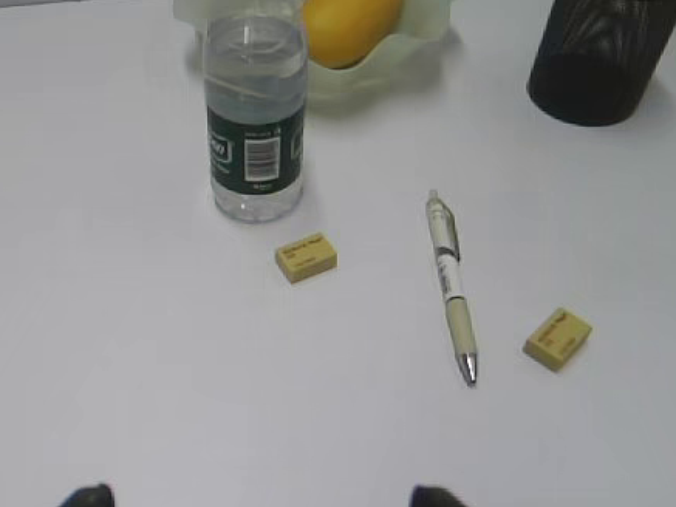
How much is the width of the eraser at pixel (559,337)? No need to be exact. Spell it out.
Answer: Twenty-two millimetres.
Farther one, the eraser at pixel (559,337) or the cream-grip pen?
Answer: The cream-grip pen.
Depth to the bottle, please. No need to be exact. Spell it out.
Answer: Three hundred ninety-eight millimetres.
